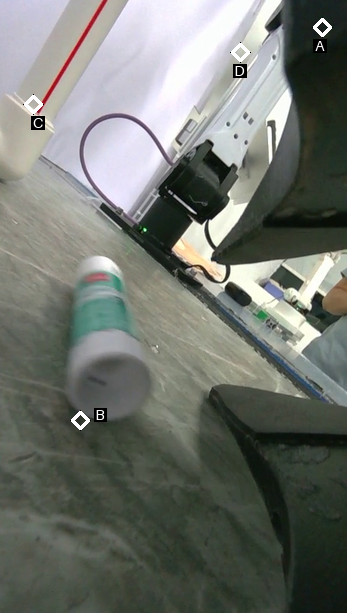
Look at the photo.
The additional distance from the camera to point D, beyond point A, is 74.9 cm.
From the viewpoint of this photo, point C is 20.9 cm away.
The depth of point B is 7.7 cm.
